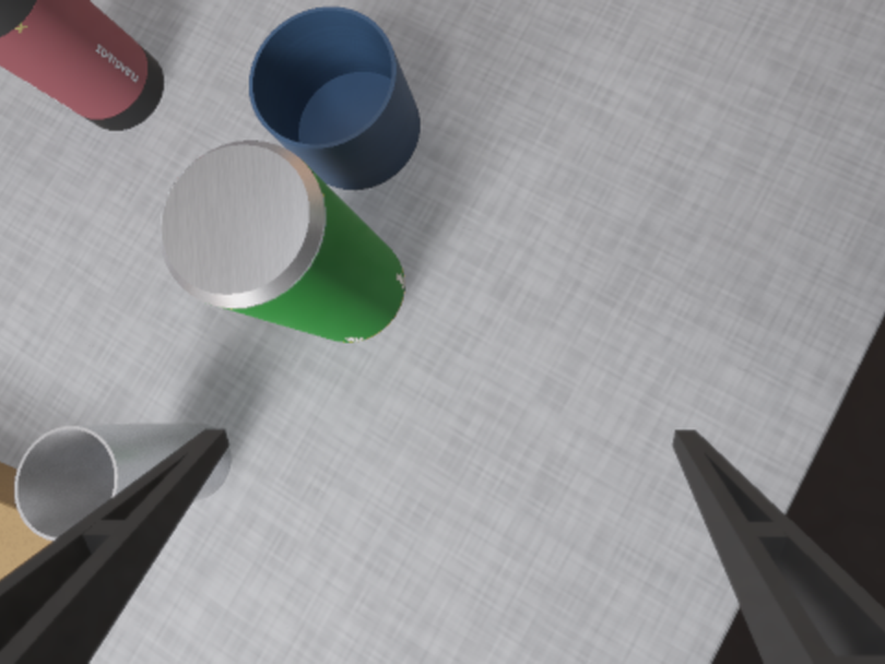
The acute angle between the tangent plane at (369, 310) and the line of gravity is 0 degrees.
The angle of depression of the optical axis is 76 degrees.
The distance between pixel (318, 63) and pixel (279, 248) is 183 mm.
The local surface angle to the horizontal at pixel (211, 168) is 1 degree.
